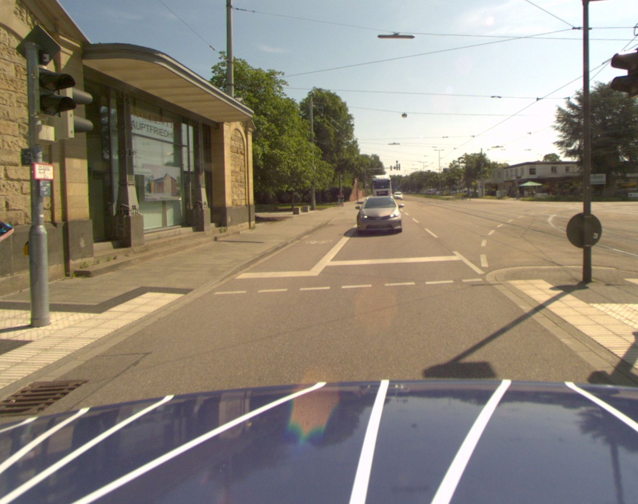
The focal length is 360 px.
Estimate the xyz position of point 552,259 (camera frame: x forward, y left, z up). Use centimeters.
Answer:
(790, -563, -22)

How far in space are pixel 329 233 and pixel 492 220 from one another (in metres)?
9.29

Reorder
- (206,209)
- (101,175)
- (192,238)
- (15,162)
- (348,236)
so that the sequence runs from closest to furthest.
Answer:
1. (15,162)
2. (101,175)
3. (192,238)
4. (206,209)
5. (348,236)

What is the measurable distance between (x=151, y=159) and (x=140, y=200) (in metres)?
1.37

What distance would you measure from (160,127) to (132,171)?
1817mm

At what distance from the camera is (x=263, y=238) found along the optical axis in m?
14.0

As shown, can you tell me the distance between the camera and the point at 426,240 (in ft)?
38.6

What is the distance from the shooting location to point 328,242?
13181mm

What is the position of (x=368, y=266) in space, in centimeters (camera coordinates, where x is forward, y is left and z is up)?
(844, -121, -33)

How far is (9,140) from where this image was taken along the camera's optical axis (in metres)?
4.47

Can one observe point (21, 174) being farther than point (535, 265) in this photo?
No

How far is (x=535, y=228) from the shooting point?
1423cm

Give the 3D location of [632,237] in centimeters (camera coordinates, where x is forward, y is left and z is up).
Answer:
(1039, -1051, 37)

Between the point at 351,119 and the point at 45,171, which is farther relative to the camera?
the point at 351,119

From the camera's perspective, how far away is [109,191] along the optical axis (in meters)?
8.62

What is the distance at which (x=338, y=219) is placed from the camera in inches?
891

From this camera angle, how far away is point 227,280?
790 cm

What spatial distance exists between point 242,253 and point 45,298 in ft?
15.0

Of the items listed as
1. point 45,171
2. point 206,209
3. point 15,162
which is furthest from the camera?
point 206,209

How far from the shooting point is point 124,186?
9736mm

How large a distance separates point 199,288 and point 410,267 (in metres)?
4.24

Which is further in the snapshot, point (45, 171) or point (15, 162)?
point (45, 171)

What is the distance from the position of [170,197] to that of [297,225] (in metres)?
7.89
